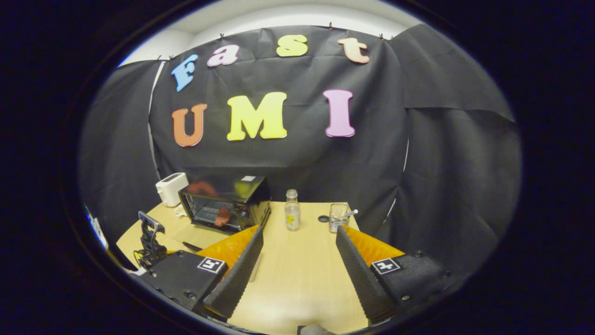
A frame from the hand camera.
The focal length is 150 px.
### How much distance separates the camera from the spot at pixel x=262, y=92?
28.1 in or so.

### How far back from the lens is the spot at pixel x=318, y=79?
Roughly 26.3 in.

### Say the depth of the spot at pixel x=283, y=198.
It's roughly 34.7 in from the lens.

### Compute the depth of the spot at pixel x=307, y=143 in camera coordinates.
Approximately 30.5 in.

### I'm wondering how far the spot at pixel x=318, y=79 is from the spot at pixel x=408, y=193.
Roughly 35.2 in.

